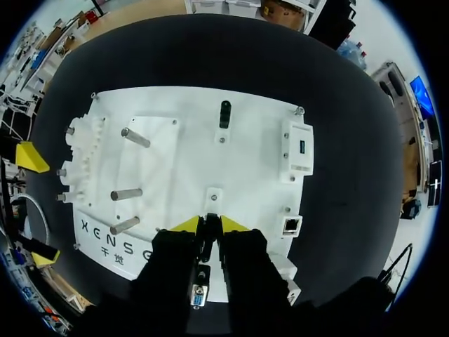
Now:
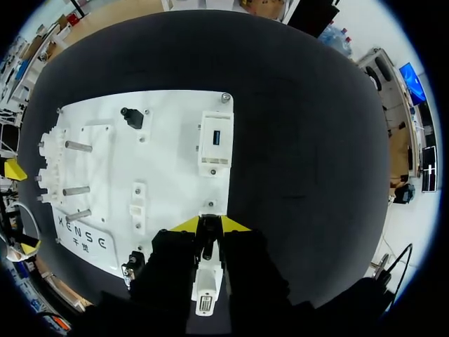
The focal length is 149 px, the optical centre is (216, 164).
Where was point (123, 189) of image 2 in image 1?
[191, 194]
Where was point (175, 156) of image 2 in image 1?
[257, 162]
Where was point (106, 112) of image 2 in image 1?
[168, 104]
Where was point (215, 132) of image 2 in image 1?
[301, 142]
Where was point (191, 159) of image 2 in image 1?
[273, 165]
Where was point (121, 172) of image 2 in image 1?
[190, 174]
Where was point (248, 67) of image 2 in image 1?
[308, 84]
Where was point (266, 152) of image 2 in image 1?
[326, 162]
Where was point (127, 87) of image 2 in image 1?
[192, 82]
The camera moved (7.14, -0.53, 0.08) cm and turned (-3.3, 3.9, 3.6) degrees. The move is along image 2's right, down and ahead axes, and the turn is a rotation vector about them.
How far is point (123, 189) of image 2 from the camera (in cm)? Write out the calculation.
In image 1: (191, 194)
Lens distortion: too large to triangulate
Depth ≈ 14.0 cm
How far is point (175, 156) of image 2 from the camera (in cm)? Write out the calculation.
In image 1: (257, 162)
Lens distortion: small
With the camera's turn undone = (257, 162) rotated by (3.3, -3.9, -3.6) degrees = (246, 151)
Shift in x = 246 − 175 = 71 px
Pixels from centre = 246 − 216 = 30 px
Depth = (focal length × move right − pixels from centre × move ahead) ÷ shift = (149 × 7.14 − 30 × 0.08) ÷ 71 = (1063.86 − 2.4) ÷ 71 = 1061.46 ÷ 71 = 15.0 cm
